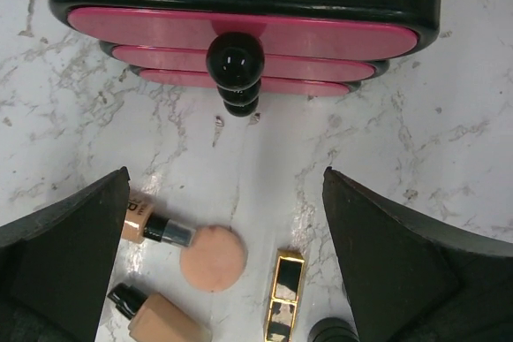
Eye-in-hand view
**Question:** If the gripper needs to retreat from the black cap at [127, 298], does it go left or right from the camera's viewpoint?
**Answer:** Right.

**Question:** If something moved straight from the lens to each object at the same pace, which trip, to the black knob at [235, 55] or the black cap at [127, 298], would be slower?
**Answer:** The black cap.

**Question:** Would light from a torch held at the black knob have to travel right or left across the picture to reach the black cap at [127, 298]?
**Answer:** Left.

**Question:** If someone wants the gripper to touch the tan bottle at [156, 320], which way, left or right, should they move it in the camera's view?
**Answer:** Left.

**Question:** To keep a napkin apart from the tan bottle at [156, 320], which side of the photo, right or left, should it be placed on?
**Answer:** Right.

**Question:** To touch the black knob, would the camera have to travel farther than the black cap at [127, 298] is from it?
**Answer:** No.

